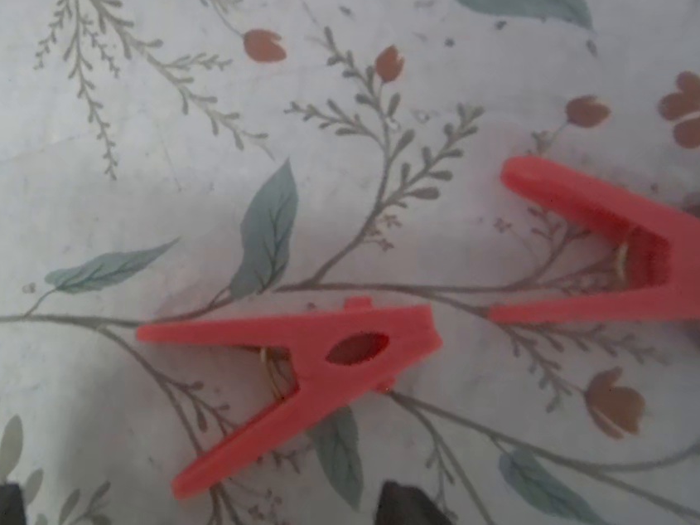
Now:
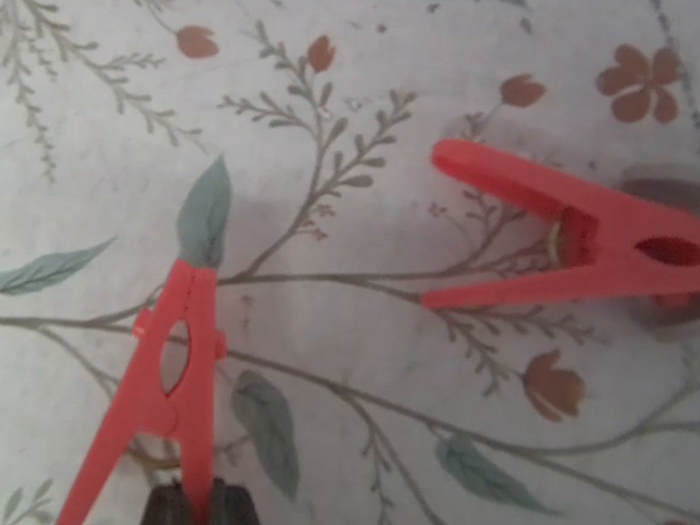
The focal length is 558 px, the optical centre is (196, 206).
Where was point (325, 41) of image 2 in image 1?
[393, 52]
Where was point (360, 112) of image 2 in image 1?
[428, 124]
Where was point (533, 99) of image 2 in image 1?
[597, 120]
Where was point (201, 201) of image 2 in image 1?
[267, 206]
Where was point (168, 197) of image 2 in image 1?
[233, 201]
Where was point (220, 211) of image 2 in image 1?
[286, 216]
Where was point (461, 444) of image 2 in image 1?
[524, 458]
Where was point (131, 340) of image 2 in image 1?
[194, 344]
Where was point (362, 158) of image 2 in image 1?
[429, 171]
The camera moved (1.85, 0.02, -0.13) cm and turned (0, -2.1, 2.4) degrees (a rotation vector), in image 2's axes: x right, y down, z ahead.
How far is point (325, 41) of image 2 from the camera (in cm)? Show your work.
Match in image 1: (393, 52)
Lens distortion: small, but non-square pixels can throw off triangulation
Depth by eye ≈ 12.4 cm
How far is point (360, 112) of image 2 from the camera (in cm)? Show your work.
Match in image 1: (428, 124)
Lens distortion: small
Without the rotation = (428, 124) rotated by (0, 2.1, -2.4) degrees = (449, 112)
Parallax in x = 449 - 360 = 89 px
Pixels from centre = 449 - 196 = 253 px
Depth = (focal length · move right - pixels from centre · move ahead) / parallax = (558 · 1.85 - 253 · (-0.13)) / 89 = (1032.3 - (-32.89)) / 89 = 1065.19 / 89 = 12.0 cm
